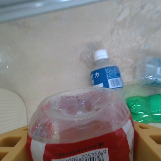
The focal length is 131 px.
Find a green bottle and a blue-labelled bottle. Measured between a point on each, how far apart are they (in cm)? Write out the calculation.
Green bottle: pixel (155, 107), depth ≈ 25.5 cm
Blue-labelled bottle: pixel (107, 75), depth ≈ 25.7 cm
Gap across the image ≈ 11.4 cm
Depth gap = 25.7 − 25.5 = 0.2 cm
Straight-line distance = √(gap across the image² + depth gap²) = √(11.4² + 0.2²) = 11.4 cm
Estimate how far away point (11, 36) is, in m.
0.335
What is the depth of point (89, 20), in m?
0.347
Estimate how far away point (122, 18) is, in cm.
35.0
